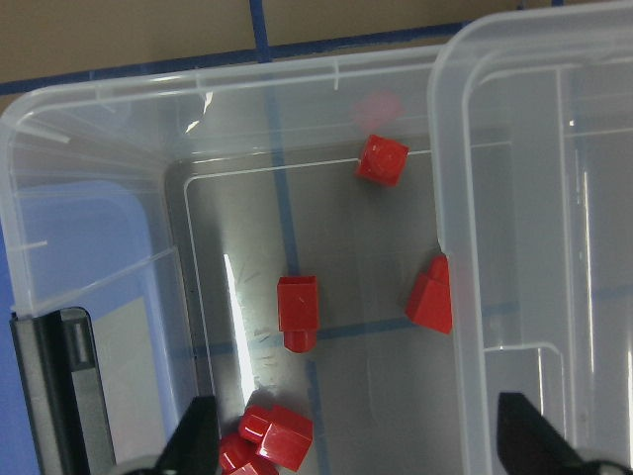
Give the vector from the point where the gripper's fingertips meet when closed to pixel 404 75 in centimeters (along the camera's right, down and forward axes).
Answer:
(2.7, -13.4, 5.6)

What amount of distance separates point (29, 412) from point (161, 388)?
5.19 inches

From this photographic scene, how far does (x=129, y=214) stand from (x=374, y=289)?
20.2 cm

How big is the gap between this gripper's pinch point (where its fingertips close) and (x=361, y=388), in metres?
0.250

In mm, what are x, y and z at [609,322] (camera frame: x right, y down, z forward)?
(252, 72, 396)

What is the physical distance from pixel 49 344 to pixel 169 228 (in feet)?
0.571

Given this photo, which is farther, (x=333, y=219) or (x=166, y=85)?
(x=333, y=219)

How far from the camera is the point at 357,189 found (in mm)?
379

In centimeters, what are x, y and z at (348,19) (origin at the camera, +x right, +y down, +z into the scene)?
(2.3, -17.6, 36.6)

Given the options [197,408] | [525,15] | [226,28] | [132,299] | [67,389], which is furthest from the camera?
[226,28]

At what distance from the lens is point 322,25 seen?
1.200ft

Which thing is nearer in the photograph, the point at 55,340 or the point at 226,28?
the point at 55,340

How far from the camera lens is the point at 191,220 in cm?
37.9

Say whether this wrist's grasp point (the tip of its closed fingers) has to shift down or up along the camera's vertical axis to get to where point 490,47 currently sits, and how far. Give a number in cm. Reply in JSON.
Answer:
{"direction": "up", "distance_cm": 14.7}

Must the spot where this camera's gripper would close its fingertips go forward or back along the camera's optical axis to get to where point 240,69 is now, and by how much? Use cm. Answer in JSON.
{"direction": "forward", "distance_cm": 4.2}

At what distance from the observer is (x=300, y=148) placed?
375 mm

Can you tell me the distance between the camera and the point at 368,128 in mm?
336

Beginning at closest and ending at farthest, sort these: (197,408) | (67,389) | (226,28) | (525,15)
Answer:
(197,408) < (525,15) < (67,389) < (226,28)

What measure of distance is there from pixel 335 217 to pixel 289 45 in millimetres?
143

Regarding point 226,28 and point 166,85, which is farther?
point 226,28

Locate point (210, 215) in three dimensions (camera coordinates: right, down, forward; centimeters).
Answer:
(-9.0, -2.0, 37.8)

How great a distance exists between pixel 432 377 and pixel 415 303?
80 millimetres

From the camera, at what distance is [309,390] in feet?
1.304

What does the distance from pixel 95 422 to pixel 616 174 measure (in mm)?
416

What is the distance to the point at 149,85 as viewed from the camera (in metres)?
0.204

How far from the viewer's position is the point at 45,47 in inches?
14.24

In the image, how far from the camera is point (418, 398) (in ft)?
1.315
